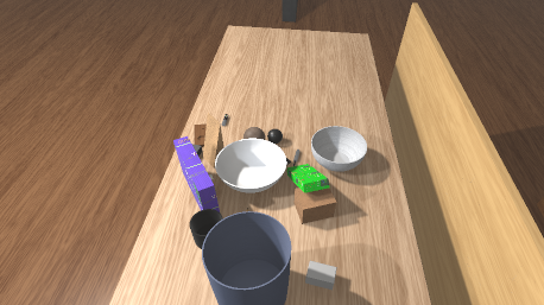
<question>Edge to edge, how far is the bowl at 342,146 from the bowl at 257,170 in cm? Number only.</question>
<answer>6.8</answer>
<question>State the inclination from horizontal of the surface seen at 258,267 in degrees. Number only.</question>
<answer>0</answer>
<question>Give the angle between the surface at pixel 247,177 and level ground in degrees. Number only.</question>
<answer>0</answer>
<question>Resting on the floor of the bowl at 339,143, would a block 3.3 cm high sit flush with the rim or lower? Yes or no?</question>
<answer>Yes</answer>
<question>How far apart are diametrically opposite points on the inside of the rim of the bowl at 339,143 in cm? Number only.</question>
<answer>13.1</answer>
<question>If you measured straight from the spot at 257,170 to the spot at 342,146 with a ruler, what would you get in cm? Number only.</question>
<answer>23.2</answer>
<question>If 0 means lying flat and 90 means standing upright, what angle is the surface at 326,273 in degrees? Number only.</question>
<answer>1</answer>
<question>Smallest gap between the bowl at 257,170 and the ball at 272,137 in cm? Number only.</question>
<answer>4.8</answer>
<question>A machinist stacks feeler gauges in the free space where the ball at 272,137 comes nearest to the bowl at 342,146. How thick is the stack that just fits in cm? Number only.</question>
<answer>8.8</answer>
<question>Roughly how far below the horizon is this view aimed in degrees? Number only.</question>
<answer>43</answer>
